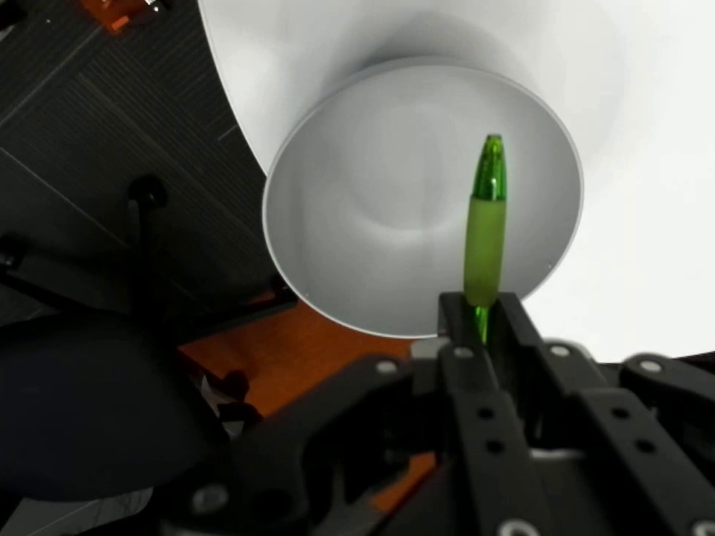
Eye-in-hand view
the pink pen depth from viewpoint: not found
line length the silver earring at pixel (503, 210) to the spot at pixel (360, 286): not in this picture
the spot at pixel (48, 445) range from camera: 99.3 centimeters
d(the spot at pixel (33, 511), the pen at pixel (486, 246)): 212.7 centimeters
distant one of the spot at pixel (113, 294), the spot at pixel (150, 73): the spot at pixel (113, 294)
